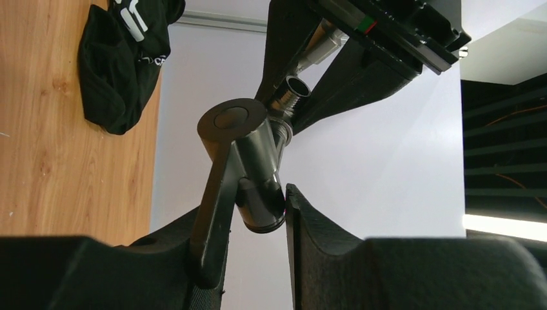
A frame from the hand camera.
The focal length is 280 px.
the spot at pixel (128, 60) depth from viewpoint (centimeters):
40.0
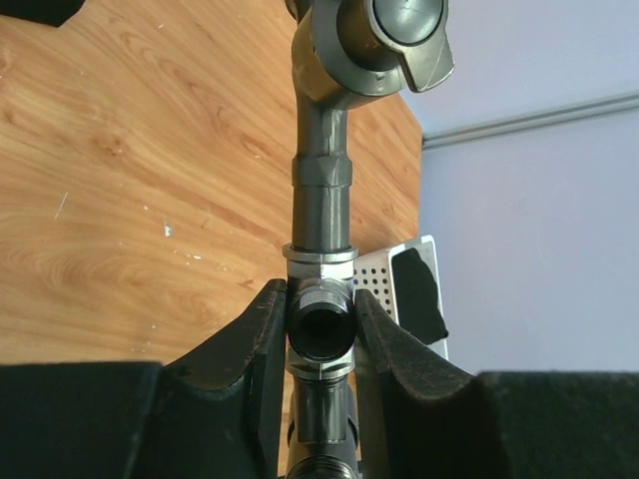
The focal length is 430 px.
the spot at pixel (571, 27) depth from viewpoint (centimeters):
72.9
